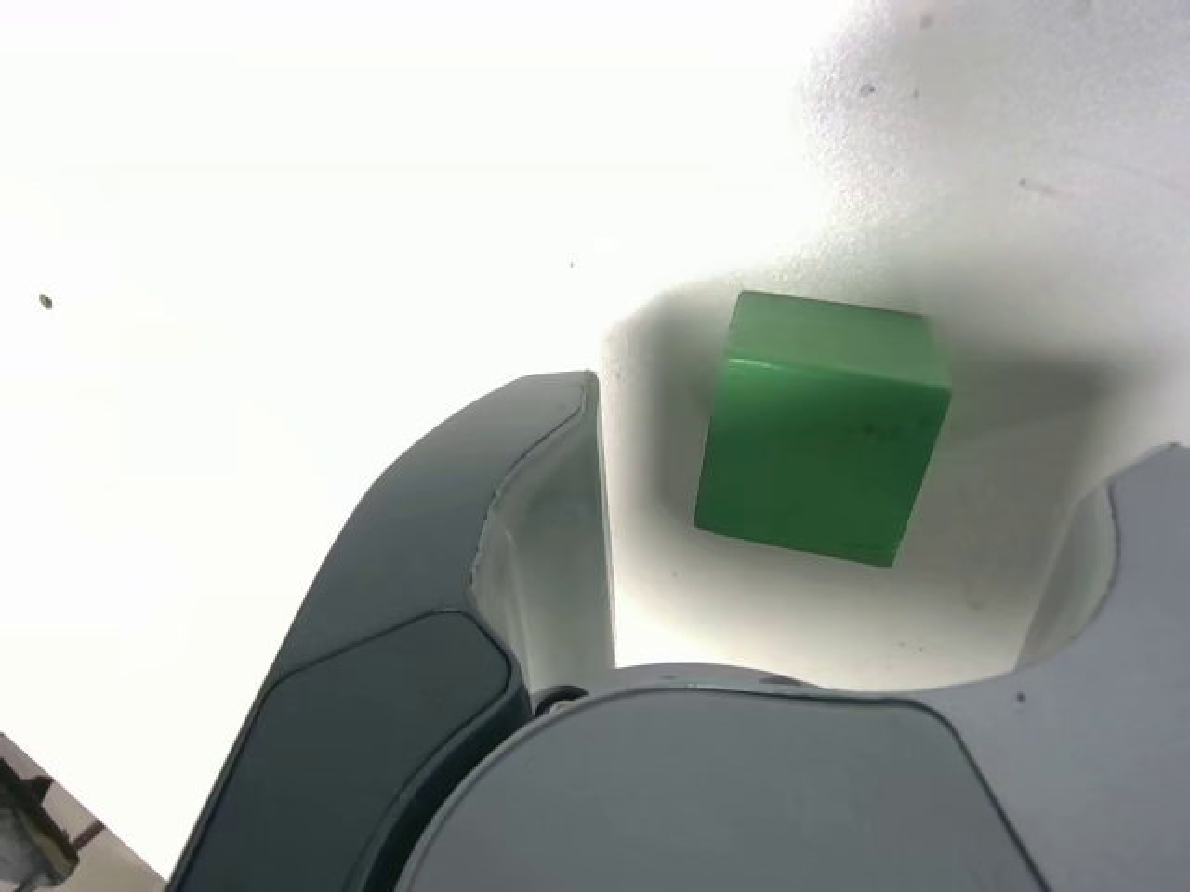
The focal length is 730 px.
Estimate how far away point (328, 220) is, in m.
0.18
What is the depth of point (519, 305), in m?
0.18
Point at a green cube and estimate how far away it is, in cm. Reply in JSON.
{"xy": [832, 400], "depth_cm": 13.0}
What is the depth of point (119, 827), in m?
0.39
